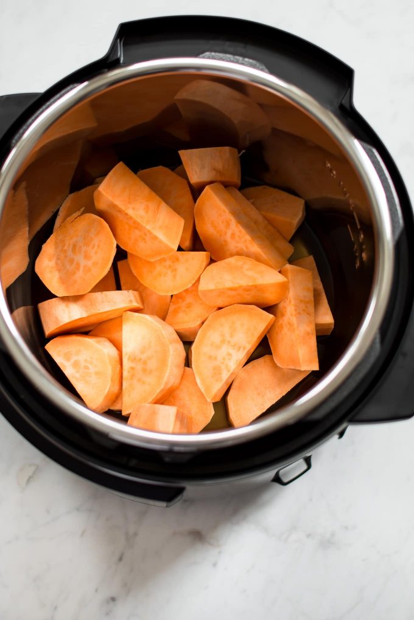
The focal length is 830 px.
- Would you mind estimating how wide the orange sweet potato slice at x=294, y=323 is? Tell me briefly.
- Around 27 millimetres, I'd say.
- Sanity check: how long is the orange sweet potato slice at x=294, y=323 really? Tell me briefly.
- It measures roughly 68 millimetres.
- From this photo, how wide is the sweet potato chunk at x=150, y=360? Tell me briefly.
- Best guess: 42 millimetres.
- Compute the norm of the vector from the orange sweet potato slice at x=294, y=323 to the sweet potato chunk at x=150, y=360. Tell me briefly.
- Straight line: 101 millimetres.
